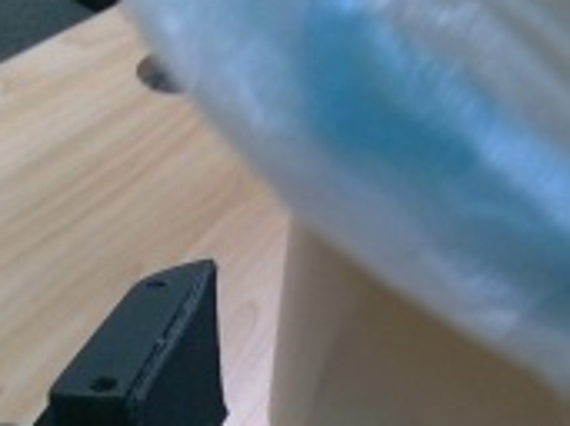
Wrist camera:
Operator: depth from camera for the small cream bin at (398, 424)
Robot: 206 millimeters
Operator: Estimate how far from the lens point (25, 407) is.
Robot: 337 millimeters
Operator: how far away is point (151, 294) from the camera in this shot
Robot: 94 millimeters
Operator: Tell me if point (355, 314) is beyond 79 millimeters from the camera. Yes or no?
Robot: Yes
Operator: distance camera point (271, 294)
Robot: 402 millimeters
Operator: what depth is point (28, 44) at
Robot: 1619 millimeters
